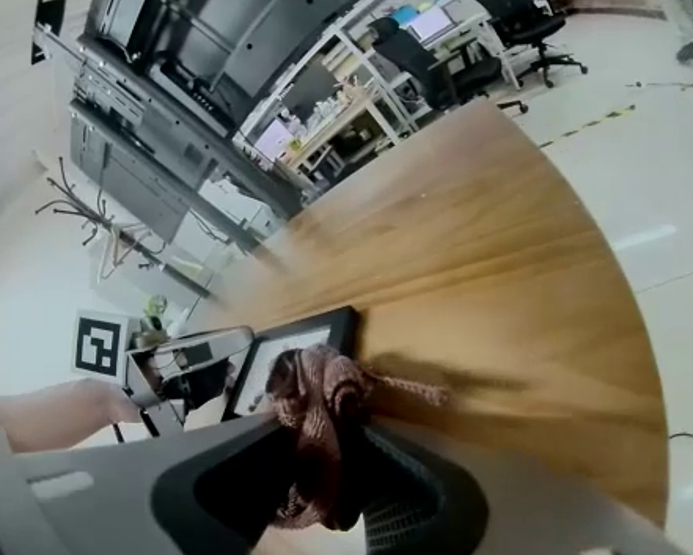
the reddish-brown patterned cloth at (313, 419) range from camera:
85 millimetres
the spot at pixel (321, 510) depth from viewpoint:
69 millimetres
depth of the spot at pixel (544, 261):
112 millimetres
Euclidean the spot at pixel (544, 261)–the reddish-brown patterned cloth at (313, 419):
141 millimetres
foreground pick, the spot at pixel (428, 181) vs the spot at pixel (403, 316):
the spot at pixel (403, 316)
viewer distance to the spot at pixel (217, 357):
218 millimetres
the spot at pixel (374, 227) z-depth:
263 millimetres
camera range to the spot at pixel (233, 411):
204 millimetres
